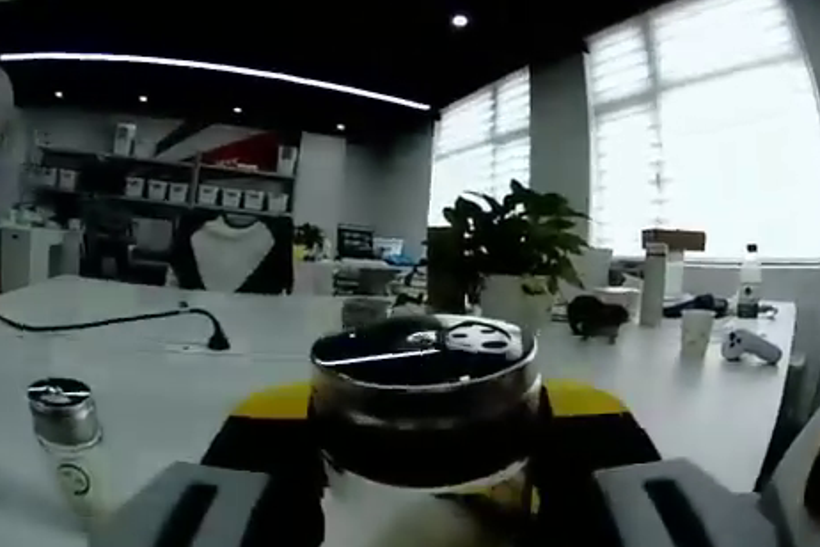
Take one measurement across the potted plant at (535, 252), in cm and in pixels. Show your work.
Real size ≈ 33.8 cm
Edge pixels: (456, 269), (585, 243)
Apparent size = √((585 − 456)² + (269 − 243)²) = 132 px
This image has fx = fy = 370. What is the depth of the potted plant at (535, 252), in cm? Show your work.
Distance from the camera = focal length × real size ÷ apparent size = 370 × 33.8 ÷ 132 = 94.7 cm
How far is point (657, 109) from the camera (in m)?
2.06
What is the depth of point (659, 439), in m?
0.28
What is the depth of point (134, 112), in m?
3.85
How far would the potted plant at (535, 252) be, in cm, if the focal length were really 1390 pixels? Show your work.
Distance from the camera = focal length × real size ÷ apparent size = 1390 × 33.8 ÷ 132 = 355.9 cm
